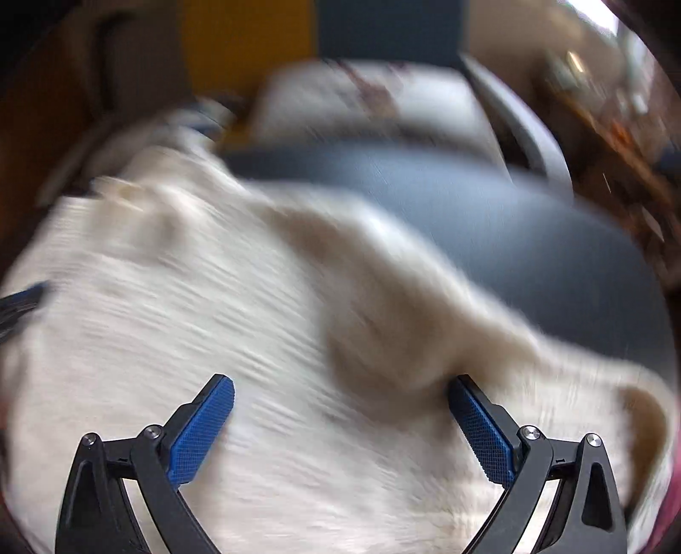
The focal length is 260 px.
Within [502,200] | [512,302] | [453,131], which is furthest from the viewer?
[453,131]

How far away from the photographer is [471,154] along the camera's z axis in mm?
420

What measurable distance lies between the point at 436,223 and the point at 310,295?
0.123 metres

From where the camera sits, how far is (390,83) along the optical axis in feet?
1.464

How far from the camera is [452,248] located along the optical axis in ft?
0.604

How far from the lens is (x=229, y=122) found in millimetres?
552

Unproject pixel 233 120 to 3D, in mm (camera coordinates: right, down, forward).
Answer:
(-293, -499, 571)

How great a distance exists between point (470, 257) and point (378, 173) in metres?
0.117

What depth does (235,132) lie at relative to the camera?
1.799ft

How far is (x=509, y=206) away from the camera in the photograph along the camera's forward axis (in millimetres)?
208

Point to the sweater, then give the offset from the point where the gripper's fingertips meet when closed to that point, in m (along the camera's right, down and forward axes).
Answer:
[213,320], offset (-0.069, -0.025, 0.003)

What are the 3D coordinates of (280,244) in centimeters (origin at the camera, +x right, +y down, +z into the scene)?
(-3.4, -3.2, 15.0)

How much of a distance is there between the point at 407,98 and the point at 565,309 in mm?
515

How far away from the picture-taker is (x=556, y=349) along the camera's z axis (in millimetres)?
140

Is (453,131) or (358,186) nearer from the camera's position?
(358,186)

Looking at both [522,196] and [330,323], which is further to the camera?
[522,196]

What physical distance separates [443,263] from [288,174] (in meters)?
0.165

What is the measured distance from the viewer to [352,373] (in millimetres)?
127
